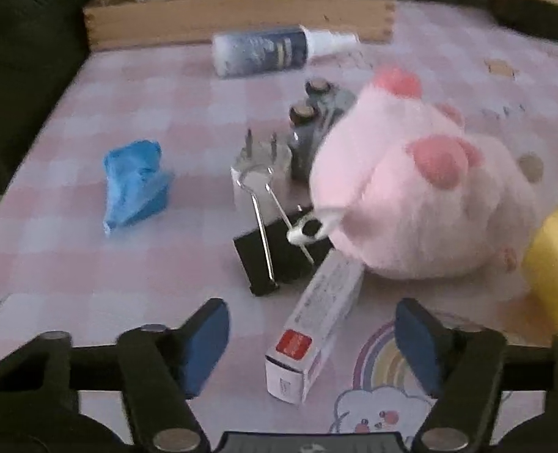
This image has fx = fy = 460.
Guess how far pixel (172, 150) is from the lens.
27.7 centimeters.

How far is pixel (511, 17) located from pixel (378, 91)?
38.1 centimeters.

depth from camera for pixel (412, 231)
15.6 centimeters.

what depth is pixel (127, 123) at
29.9 centimeters.

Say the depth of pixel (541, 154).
27.7 centimeters.

